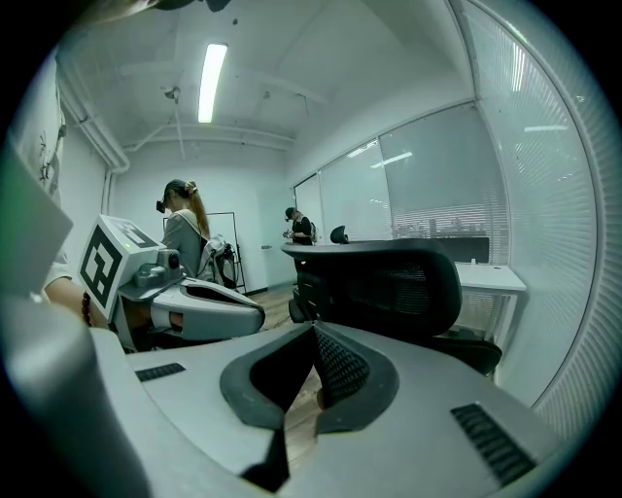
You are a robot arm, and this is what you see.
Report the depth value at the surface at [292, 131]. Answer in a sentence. In camera coordinates, the surface at [292, 131] has a depth of 9.3 feet.
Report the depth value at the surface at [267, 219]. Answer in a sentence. In camera coordinates, the surface at [267, 219] has a depth of 10.4 feet.
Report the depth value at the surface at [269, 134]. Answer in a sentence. In camera coordinates, the surface at [269, 134] has a depth of 8.7 feet.
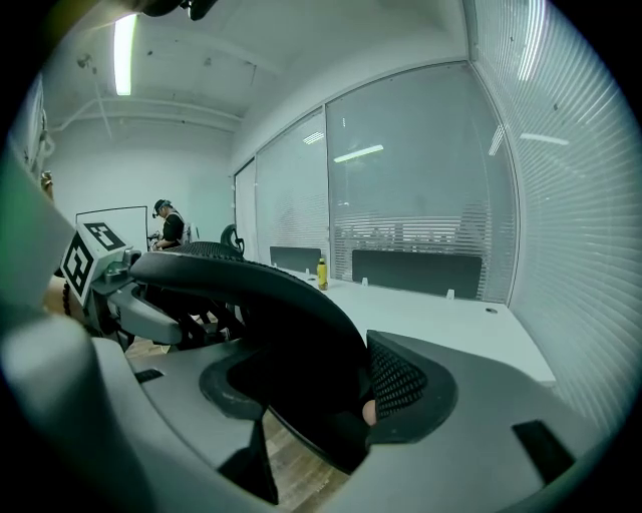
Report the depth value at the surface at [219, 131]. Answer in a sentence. In camera coordinates, the surface at [219, 131] has a depth of 7.2 feet.
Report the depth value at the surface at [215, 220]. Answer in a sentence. In camera coordinates, the surface at [215, 220] has a depth of 7.8 feet.
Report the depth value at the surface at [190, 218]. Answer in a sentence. In camera coordinates, the surface at [190, 218] has a depth of 6.9 feet.
